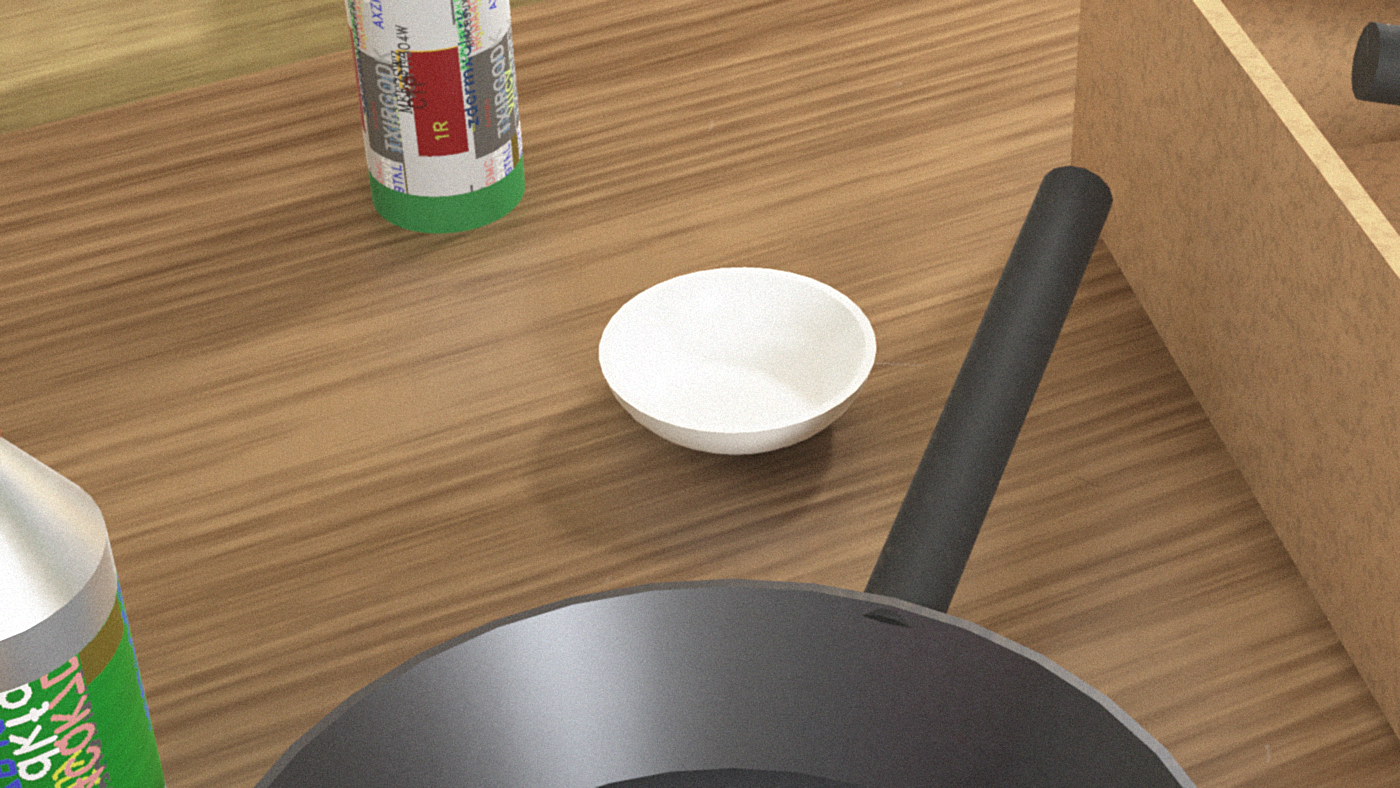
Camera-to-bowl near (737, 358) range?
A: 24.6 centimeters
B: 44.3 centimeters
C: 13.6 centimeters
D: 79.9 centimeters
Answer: D
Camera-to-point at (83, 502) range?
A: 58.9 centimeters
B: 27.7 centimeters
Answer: A
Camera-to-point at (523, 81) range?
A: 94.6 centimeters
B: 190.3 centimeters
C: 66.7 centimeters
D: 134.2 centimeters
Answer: A
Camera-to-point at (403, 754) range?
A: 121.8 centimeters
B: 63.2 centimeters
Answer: B
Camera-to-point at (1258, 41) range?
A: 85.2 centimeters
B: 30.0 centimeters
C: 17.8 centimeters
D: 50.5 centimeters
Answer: A
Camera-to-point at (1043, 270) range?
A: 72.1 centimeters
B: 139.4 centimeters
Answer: A
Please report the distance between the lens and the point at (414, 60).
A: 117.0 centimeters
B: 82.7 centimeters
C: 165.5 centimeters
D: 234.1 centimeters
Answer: B
